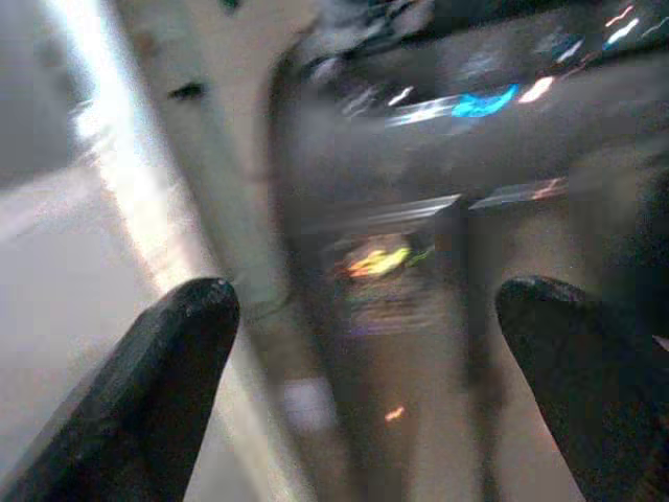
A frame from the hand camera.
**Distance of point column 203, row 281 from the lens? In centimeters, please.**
9.3 centimeters

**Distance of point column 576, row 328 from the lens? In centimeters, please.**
7.8 centimeters

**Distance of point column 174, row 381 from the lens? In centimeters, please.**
6.8 centimeters

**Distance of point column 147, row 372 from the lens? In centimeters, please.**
6.3 centimeters

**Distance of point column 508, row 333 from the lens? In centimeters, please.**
10.4 centimeters

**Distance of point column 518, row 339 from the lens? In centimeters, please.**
9.5 centimeters

